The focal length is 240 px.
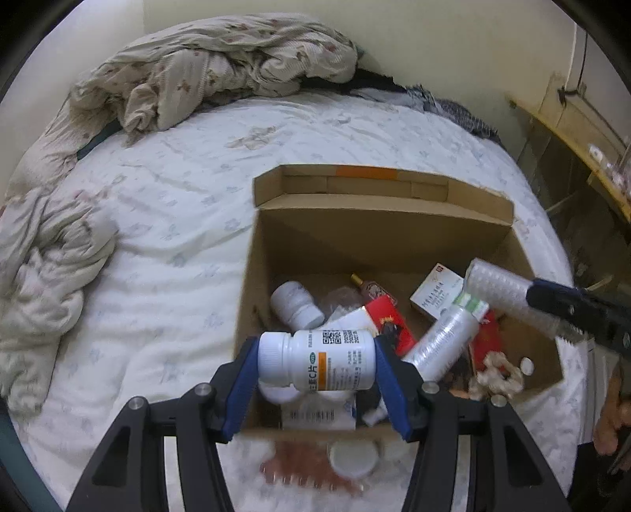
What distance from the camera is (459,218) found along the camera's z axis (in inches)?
8.28

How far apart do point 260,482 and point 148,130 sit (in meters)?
1.048

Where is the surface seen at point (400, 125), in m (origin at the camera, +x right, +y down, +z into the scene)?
(0.241, -0.436, 0.573)

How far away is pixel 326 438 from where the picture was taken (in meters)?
0.120

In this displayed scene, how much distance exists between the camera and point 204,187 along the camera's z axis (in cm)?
37.6

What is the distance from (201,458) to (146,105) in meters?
1.030

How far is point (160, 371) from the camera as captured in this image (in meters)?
0.214

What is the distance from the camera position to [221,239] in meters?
0.306

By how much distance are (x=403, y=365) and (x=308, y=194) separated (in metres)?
0.322

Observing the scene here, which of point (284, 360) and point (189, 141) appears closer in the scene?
point (284, 360)

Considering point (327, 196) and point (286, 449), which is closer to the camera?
point (286, 449)

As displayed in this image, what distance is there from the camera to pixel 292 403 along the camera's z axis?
18.2 centimetres

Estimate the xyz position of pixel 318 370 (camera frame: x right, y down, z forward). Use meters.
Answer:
(0.001, 0.042, 0.103)

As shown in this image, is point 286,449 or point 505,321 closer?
point 286,449

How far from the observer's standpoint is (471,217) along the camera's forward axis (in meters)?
0.210

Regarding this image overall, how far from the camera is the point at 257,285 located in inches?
7.83

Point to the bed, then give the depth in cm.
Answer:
(178, 221), 33.0 cm

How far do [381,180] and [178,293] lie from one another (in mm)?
341

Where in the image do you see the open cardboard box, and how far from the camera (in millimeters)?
(379,236), 236 millimeters
